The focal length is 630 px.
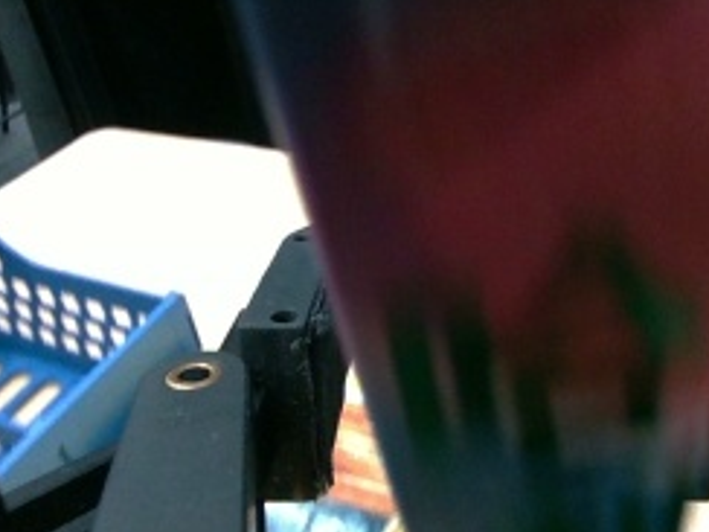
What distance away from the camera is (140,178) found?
590mm

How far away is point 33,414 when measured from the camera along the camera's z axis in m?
0.374

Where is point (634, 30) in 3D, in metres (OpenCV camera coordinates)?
(0.022, -0.018, 0.047)

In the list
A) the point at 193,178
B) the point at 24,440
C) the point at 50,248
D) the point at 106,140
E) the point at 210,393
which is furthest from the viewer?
the point at 106,140

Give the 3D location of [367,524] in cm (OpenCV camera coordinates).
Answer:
(0.5, 10.0, 24.2)

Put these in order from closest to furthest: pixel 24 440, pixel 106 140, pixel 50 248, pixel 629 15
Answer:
pixel 629 15 < pixel 24 440 < pixel 50 248 < pixel 106 140

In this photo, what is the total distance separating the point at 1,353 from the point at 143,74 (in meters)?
1.250

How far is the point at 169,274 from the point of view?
47.6 cm

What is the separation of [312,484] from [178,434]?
29mm

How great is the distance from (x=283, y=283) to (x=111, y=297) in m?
0.256

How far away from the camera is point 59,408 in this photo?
250 millimetres

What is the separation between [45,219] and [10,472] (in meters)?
0.362

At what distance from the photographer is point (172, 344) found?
0.302 m

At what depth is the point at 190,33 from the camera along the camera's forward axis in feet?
4.694

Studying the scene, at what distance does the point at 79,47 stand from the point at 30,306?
1253 mm

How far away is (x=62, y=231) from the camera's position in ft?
1.760

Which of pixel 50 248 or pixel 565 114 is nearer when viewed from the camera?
pixel 565 114

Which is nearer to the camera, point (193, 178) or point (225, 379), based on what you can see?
point (225, 379)

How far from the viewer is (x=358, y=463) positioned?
0.262m

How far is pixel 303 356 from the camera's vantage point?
83 mm

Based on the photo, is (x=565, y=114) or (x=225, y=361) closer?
(x=565, y=114)

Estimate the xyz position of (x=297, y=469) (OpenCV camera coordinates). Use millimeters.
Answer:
(-8, 29, 90)

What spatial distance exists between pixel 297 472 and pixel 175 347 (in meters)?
0.226
